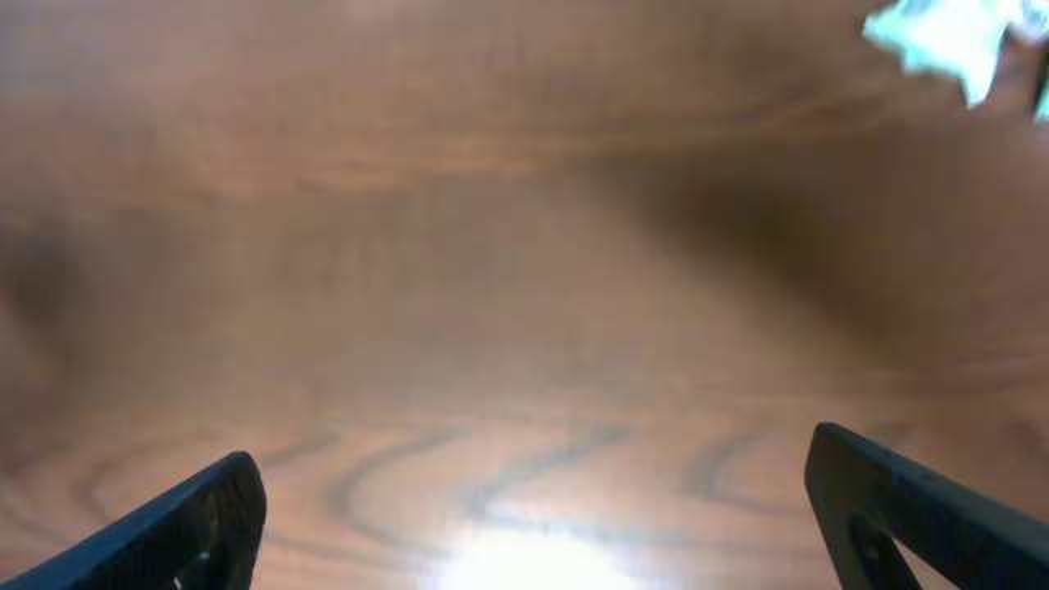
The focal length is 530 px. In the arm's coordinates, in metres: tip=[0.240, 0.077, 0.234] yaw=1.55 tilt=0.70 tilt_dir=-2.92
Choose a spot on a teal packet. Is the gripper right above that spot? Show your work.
Teal packet: at (943, 38)
Where the gripper would land: (598, 444)
Gap right in the picture ≈ 0.211 m
Gap up in the picture ≈ 0.236 m
Picture right, in the arm's axes = (cos(yaw), sin(yaw)) = (cos(1.55), sin(1.55)) = (0.021, 1.000)
Picture up, in the arm's axes = (-sin(yaw), cos(yaw)) = (-1.000, 0.021)
Move = gap right × picture right + gap up × picture up = 0.211 × (0.021, 1.000) + 0.236 × (-1.000, 0.021) = (-0.232, 0.216) m
Target = tip + move = (0.240, 0.077) + (-0.232, 0.216) = (0.008, 0.293) m
Distance to move = √((-0.232)² + 0.216²) = 0.317 m
Lined up (within 0.02 m)? 0.317 ≥ 0.02, so no
